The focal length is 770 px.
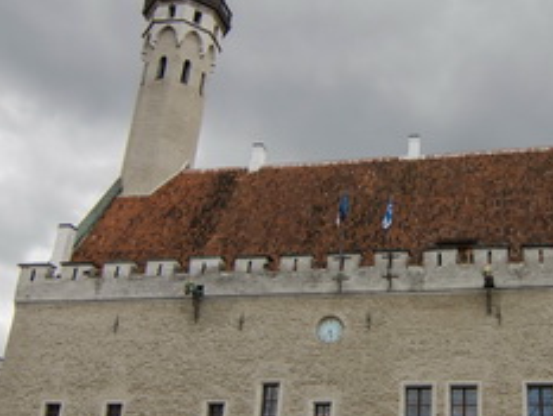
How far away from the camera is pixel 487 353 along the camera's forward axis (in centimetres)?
2031

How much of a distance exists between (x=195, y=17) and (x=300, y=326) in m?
14.6

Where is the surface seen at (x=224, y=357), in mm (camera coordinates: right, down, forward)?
(-1450, 4354, 22983)

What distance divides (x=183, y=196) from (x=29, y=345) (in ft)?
23.4

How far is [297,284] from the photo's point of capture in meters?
22.9

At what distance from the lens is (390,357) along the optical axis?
21208 mm

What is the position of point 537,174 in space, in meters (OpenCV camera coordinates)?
(8.47, -1.08, 24.26)

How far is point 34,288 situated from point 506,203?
1521 centimetres

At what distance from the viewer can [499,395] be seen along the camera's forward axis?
1975 cm

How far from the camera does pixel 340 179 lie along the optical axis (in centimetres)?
2699

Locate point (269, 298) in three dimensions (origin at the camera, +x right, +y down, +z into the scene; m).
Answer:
(-0.16, 2.67, 23.16)

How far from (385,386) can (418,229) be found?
16.9ft

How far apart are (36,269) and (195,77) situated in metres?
9.59

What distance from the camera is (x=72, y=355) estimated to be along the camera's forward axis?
24.8 m

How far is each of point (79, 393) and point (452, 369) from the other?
438 inches

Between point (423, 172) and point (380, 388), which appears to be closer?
point (380, 388)

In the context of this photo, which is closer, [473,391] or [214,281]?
[473,391]

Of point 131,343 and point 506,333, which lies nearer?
point 506,333

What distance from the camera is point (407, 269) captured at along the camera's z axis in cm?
2188

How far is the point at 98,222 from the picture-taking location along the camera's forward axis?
2842 cm

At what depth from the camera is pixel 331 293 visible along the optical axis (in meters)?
22.4
